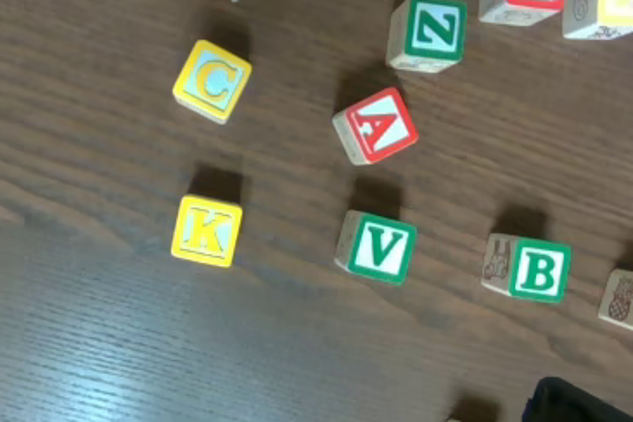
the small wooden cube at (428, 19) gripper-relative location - right: 8.7 centimetres, up: 3.7 centimetres and forward: 21.7 centimetres
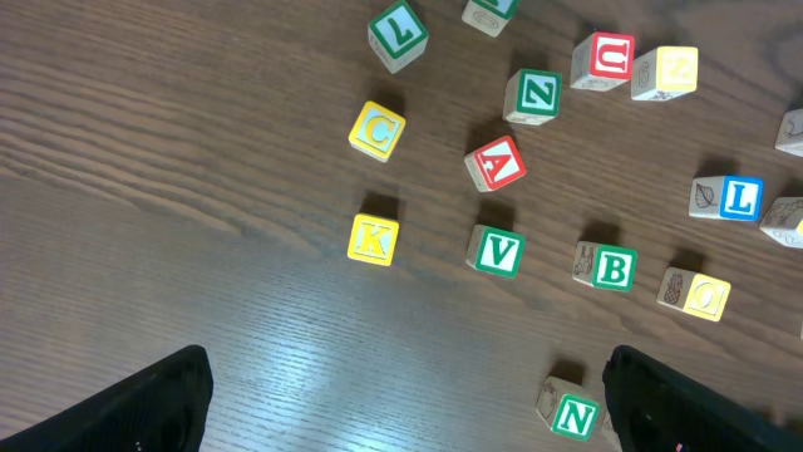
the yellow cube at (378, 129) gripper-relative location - left: 1.7 centimetres, up: 1.1 centimetres and forward: 20.0 centimetres
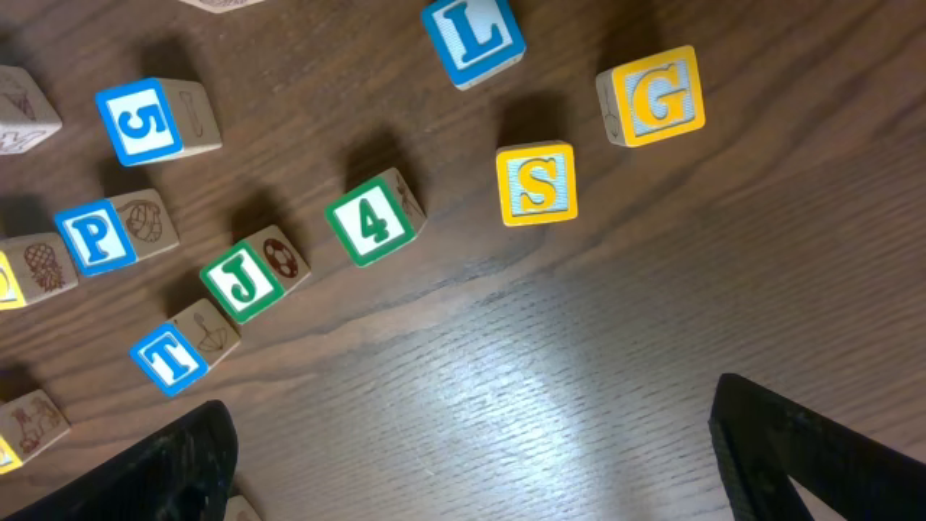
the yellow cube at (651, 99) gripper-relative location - right: 7.1 centimetres, up: 5.3 centimetres and forward: 11.0 centimetres
